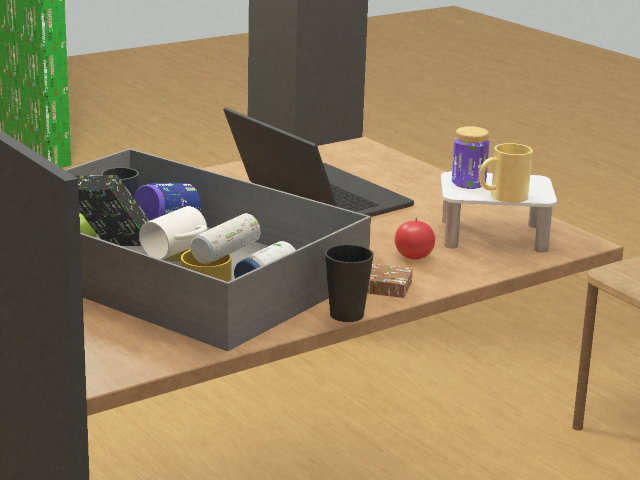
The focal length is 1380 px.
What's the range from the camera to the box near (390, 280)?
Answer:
about 2.46 m
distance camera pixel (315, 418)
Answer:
about 3.77 m
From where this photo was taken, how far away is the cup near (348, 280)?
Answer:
about 2.32 m
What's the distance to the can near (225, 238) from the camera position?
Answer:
about 2.37 m
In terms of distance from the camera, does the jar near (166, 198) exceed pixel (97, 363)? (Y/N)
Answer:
Y
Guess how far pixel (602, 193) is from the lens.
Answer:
about 5.56 m
